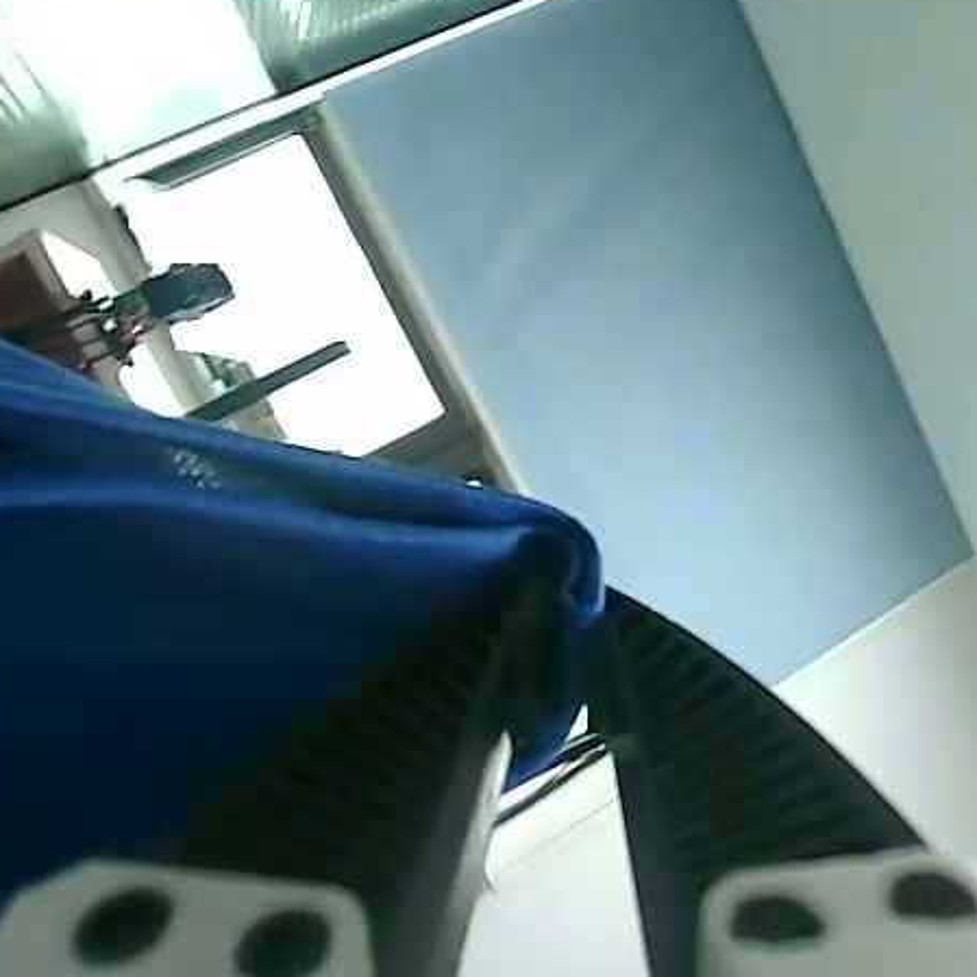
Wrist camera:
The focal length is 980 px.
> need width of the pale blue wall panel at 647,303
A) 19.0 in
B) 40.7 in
B) 40.7 in
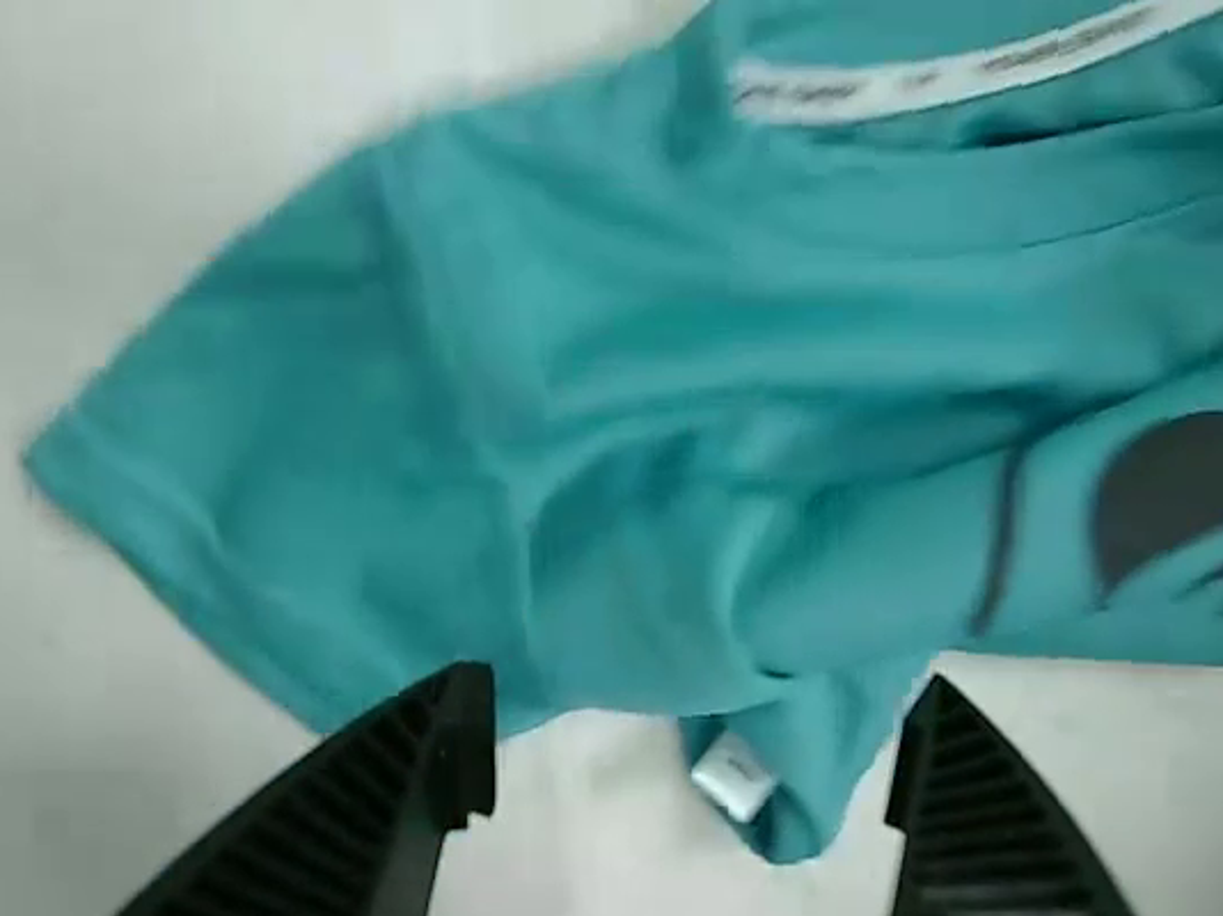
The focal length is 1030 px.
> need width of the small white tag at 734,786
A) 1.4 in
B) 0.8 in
B) 0.8 in
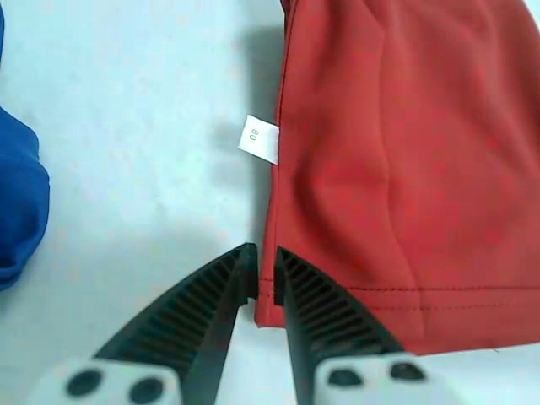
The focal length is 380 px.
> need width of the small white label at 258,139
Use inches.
0.6 in
